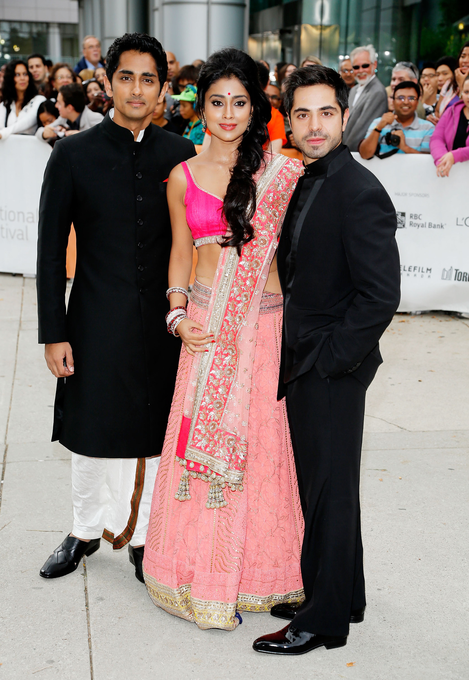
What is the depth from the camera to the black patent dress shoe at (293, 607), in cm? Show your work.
Edges: (270, 609), (364, 613)
Physical span parallel to the image plane ≈ 37.2 cm
Apparent span = sqrt((364 - 270)^2 + (613 - 609)^2) = 94 px
Focal length ≈ 740 px
Distance from the camera = focal length * physical span / apparent span = 740 * 37.2 / 94 = 292.9 cm
